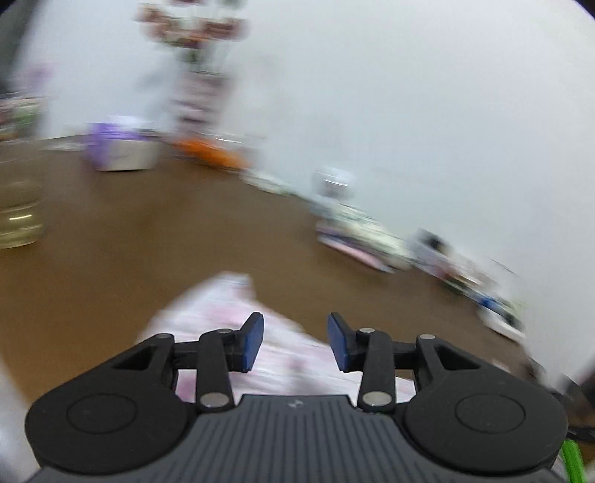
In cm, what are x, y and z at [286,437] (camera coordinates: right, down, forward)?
(-0.3, 3.8, 4.7)

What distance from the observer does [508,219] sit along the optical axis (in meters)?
0.637

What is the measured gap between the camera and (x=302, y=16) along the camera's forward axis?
0.593m

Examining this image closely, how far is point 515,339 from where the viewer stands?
0.585 meters

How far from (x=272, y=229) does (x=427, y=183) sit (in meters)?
0.466

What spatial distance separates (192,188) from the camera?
0.505 meters

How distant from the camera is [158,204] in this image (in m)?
0.399

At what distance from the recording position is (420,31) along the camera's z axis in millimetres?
543

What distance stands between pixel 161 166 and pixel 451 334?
689mm

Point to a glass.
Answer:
[19,211]

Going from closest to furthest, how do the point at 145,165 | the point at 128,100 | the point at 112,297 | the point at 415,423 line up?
the point at 415,423 → the point at 112,297 → the point at 145,165 → the point at 128,100

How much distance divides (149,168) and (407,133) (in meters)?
0.640

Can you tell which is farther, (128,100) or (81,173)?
(128,100)

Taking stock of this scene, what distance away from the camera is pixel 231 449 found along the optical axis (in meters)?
0.042

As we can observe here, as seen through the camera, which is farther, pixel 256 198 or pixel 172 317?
pixel 256 198

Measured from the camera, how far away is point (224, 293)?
30.4 cm

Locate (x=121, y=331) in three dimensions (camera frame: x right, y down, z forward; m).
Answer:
(-0.154, 0.072, 0.198)

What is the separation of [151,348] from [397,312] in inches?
17.16
